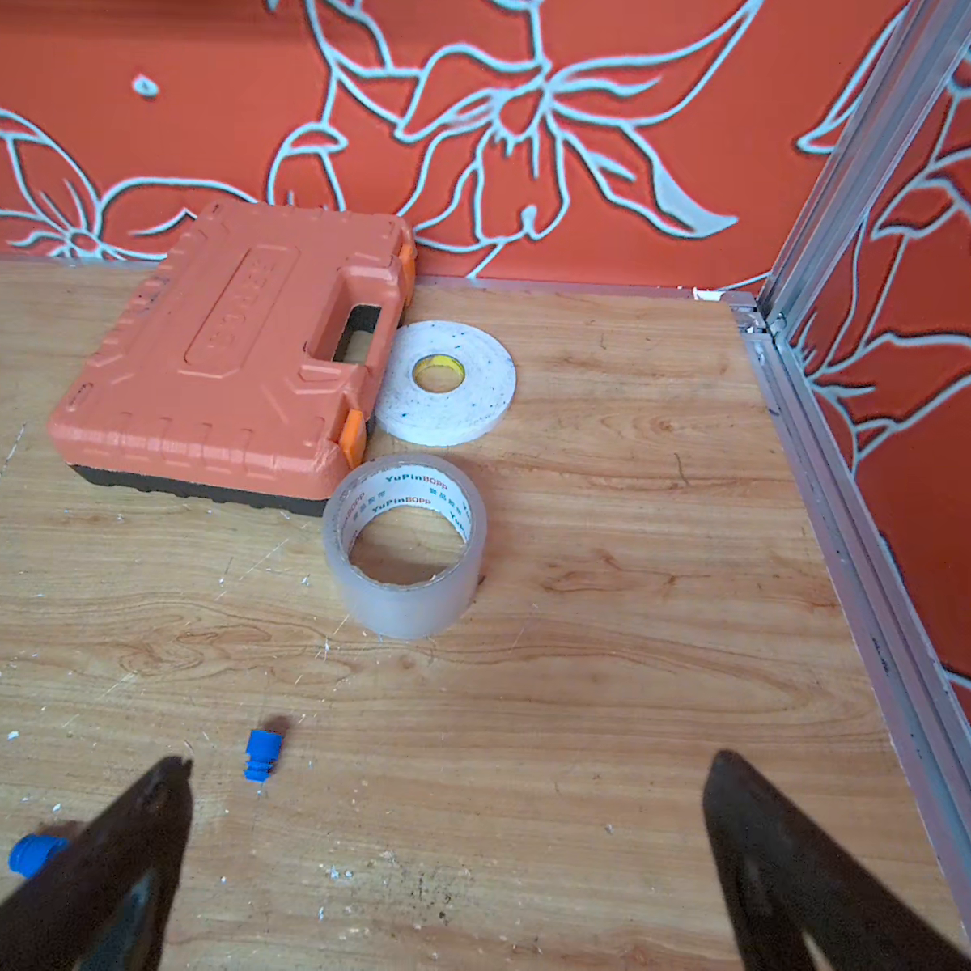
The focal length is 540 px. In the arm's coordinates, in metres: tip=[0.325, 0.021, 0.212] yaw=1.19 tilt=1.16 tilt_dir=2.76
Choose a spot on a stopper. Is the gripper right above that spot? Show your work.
Stopper: at (263, 751)
Spot straight below the gripper: (442, 891)
Offset right in the image: about -0.090 m
Offset up in the image: about 0.051 m
Image right, in the arm's axes = (cos(yaw), sin(yaw)) = (cos(1.19), sin(1.19)) = (0.372, 0.928)
Image up, in the arm's axes = (-sin(yaw), cos(yaw)) = (-0.928, 0.372)
Move = offset right * image right + offset up * image up = -0.090 * (0.372, 0.928) + 0.051 * (-0.928, 0.372) = (-0.081, -0.065) m
Target = tip + move = (0.325, 0.021) + (-0.081, -0.065) = (0.244, -0.044) m
Distance to move = sqrt((-0.081)^2 + (-0.065)^2) = 0.104 m
Lined up (within 0.02 m)? 0.104 >= 0.02, so no
